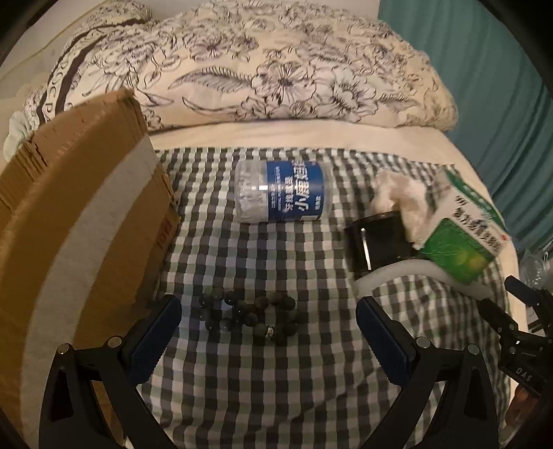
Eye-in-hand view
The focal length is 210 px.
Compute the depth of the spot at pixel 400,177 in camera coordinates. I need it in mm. approx. 157 mm
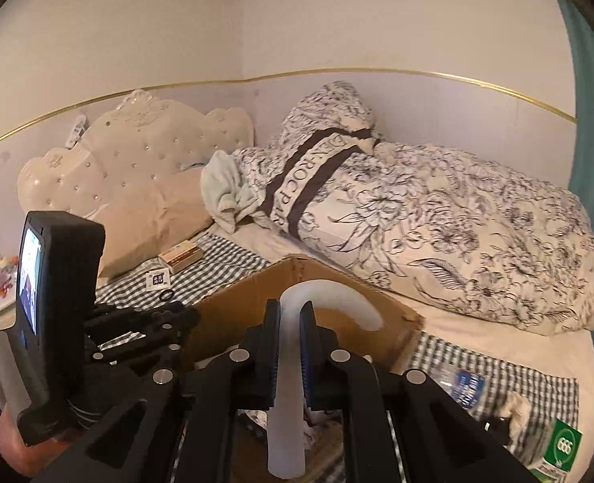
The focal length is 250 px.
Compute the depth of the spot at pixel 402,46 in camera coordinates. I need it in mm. approx. 836 mm
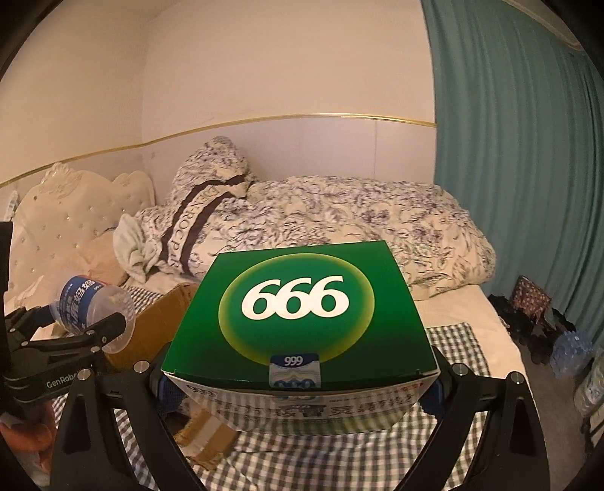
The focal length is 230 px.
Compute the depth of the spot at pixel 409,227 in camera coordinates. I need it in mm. approx. 652 mm
